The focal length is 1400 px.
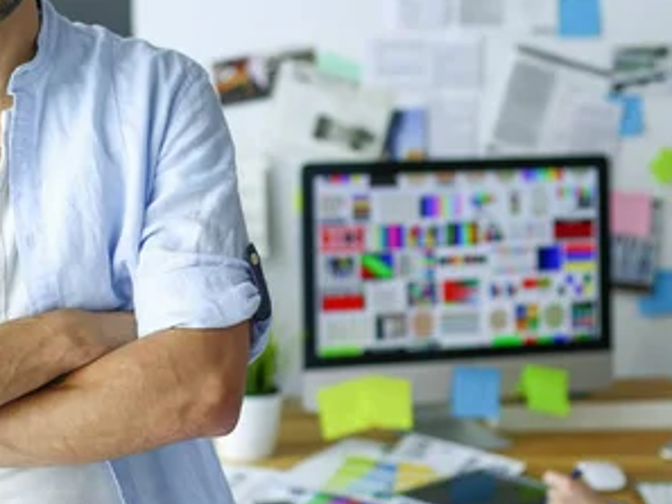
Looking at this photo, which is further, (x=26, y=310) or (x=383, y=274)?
(x=383, y=274)

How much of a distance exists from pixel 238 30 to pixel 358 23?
0.76 feet

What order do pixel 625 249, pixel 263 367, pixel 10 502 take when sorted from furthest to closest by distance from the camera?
pixel 625 249 → pixel 263 367 → pixel 10 502

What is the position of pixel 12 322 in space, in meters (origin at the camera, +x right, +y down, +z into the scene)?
(-0.31, 0.07, 1.32)

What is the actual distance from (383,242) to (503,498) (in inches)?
20.6

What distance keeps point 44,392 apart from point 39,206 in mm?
182

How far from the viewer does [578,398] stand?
2.63 metres

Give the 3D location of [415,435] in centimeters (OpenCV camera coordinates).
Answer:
(14, 33, 253)

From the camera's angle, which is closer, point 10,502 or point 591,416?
point 10,502

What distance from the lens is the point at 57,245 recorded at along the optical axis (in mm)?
1368

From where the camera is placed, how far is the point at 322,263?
7.98 ft

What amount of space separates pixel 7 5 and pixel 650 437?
5.29 feet

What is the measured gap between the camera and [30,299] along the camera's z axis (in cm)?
137

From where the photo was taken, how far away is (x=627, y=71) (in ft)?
9.16

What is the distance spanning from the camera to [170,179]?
4.56 ft

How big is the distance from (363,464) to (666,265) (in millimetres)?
859

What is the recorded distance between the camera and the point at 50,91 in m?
1.41

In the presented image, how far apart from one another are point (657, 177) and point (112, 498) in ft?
5.63

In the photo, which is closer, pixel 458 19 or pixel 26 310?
pixel 26 310

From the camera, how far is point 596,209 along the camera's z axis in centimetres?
256

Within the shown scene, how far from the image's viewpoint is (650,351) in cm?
287

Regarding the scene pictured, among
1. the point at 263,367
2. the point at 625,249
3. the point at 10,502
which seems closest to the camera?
the point at 10,502

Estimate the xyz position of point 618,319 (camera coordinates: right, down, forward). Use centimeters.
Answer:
(58, 14, 287)
